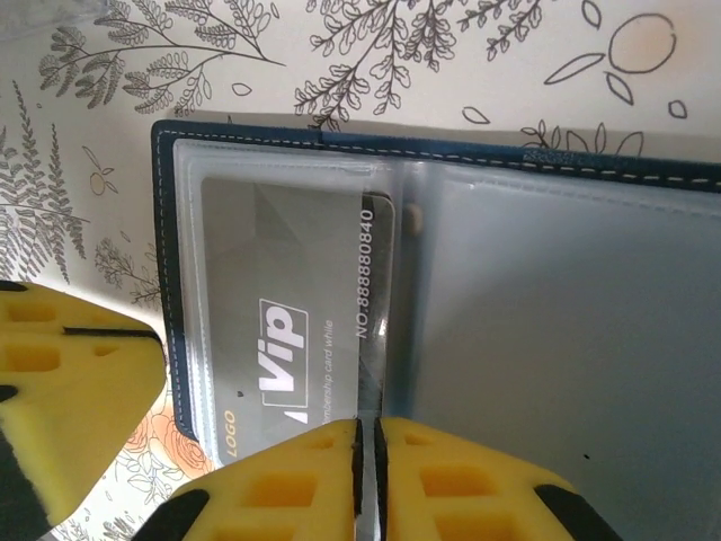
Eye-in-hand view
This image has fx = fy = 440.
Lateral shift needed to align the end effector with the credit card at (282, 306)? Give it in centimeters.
2.0cm left

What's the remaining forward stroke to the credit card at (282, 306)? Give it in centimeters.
2.1cm

